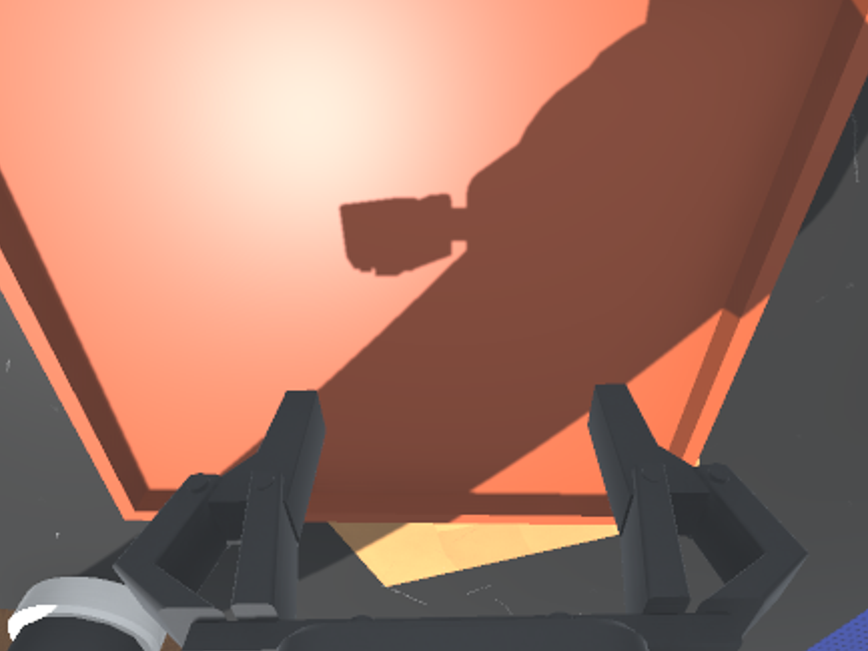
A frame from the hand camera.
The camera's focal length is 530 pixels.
Relative to the camera, the tray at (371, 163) sits at a depth of 7.1 in.
Lining my fingers up with the tray takes a sideways move of 1.1 in left.
Counting only the direction the gripper points, the surface at (638, 41) is ahead of the jaw tips by 2.7 in.
The lateral offset of the surface at (790, 71) from the gripper fingertips is 4.1 in right.
